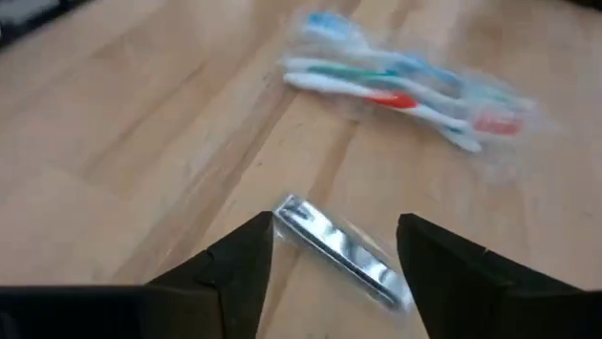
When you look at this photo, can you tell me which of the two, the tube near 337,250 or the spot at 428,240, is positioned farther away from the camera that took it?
the tube near 337,250

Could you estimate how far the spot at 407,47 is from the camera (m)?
0.264 m

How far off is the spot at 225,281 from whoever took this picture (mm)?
61 mm

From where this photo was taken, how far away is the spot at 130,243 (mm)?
141 mm

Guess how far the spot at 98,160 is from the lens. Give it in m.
0.162 m

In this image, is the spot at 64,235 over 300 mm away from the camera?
nope

